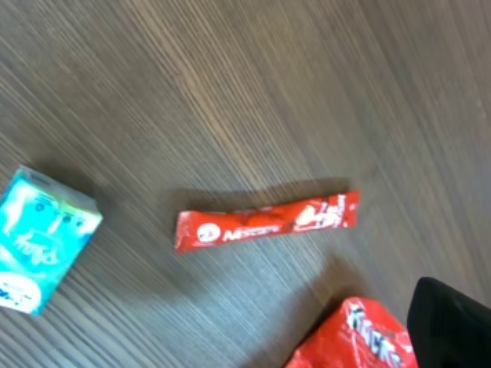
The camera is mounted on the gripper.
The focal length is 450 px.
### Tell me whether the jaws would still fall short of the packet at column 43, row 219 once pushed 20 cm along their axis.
no

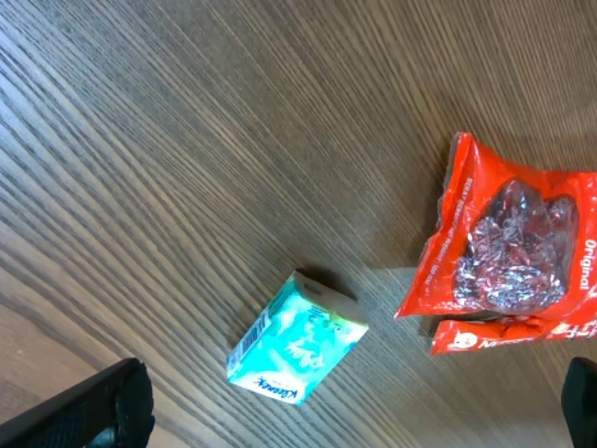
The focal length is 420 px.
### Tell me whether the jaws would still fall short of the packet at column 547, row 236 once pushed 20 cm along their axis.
no

